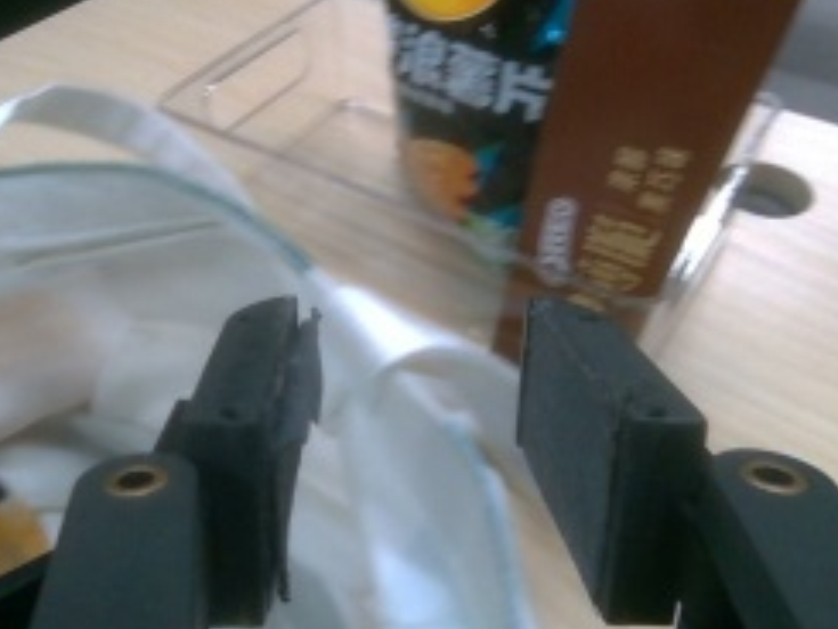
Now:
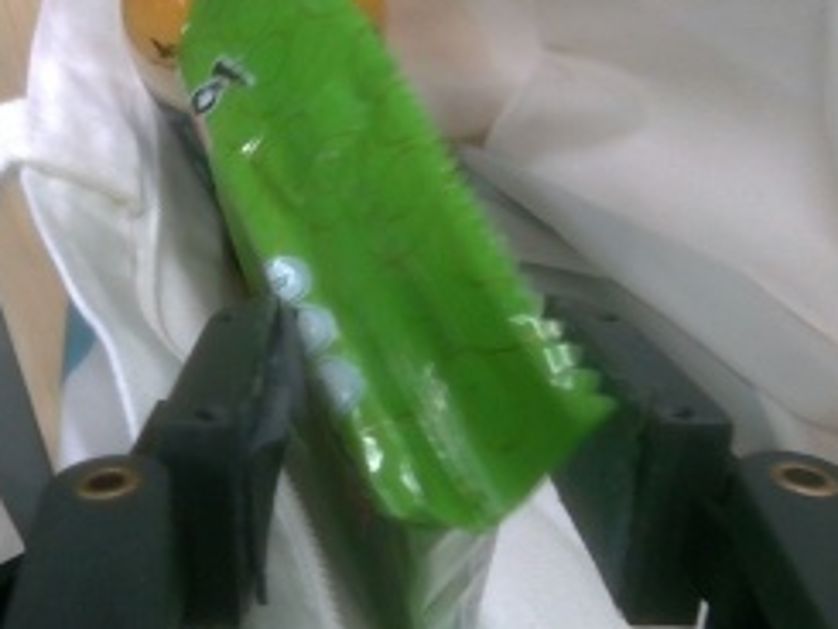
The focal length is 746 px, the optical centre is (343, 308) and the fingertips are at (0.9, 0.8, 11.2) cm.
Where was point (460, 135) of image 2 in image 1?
[67, 408]
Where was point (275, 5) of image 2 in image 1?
out of view
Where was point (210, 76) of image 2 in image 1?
out of view
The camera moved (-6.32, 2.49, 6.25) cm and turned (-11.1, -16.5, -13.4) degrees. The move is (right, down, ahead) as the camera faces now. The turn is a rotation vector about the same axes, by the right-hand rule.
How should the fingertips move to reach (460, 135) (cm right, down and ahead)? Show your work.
In image 1: (67, 408)
Lens distortion: small
With the camera's turn undone = (67, 408) rotated by (11.1, 16.5, 13.4) degrees = (294, 223)
Parallax in x = 294 - 460 = -166 px
Pixels from centre = 294 - 343 = -49 px
Depth = (focal length * move right - pixels from centre * move ahead) / parallax = (746 * (-6.32) - (-49) * 6.25) / (-166) = (-4714.72 - (-306.25)) / (-166) = -4408.47 / (-166) = 26.6 cm
Right of the camera = (x - centre x) * depth / focal length = (460 - 343) * 26.6 / 746 = 4.2 cm
Down from the camera = (y - centre y) * depth / focal length = (135 - 308) * 26.6 / 746 = -6.2 cm
From the fingertips = (right, down, depth) - fingertips = (4.2, -6.2, 26.6) - (0.9, 0.8, 11.2) = (3.3, -7.0, 15.4) cm
Between the fingers? no
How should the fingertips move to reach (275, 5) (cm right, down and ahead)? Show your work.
In image 1: out of view, so can't triangulate
Depth by eye: about 11.9 cm
Right of the camera = (x - centre x) * depth / focal length = (275 - 343) * 11.9 / 746 = -1.1 cm
Down from the camera = (y - centre y) * depth / focal length = (5 - 308) * 11.9 / 746 = -4.8 cm
From the fingertips = (right, down, depth) - fingertips = (-1.1, -4.8, 11.9) - (0.9, 0.8, 11.2) = (-2.0, -5.6, 0.7) cm
Between the fingers? no
